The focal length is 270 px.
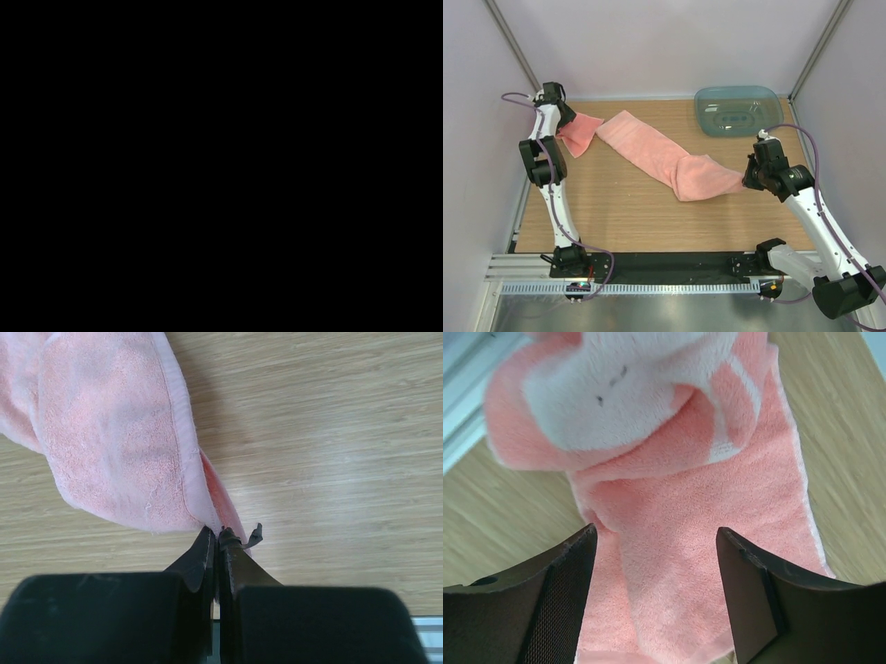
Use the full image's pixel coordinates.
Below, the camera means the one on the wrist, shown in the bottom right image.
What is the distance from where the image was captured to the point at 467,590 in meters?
0.062

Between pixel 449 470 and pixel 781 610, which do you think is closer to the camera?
pixel 781 610

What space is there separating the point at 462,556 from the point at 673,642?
0.164 metres

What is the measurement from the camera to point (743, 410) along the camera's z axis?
0.500 feet

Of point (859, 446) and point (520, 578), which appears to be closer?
point (520, 578)

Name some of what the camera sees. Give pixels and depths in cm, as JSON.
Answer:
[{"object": "towel", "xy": [678, 512], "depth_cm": 18.6}]

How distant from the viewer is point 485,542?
0.607ft

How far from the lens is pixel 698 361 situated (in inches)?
5.14

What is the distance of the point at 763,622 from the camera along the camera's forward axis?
3.29 inches

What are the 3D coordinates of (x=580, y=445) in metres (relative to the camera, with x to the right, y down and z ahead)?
(-0.043, -0.027, 0.137)

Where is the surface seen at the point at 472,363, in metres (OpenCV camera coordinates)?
(-0.114, -0.081, 0.159)

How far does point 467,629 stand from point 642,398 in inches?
4.51

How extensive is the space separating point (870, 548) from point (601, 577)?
8.92 inches

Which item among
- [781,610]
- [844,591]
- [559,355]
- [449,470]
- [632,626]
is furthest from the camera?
[632,626]

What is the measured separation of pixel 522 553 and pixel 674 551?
107mm

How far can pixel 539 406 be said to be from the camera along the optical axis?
12.3cm

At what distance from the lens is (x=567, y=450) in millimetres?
136

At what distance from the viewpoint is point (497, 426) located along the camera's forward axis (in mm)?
140
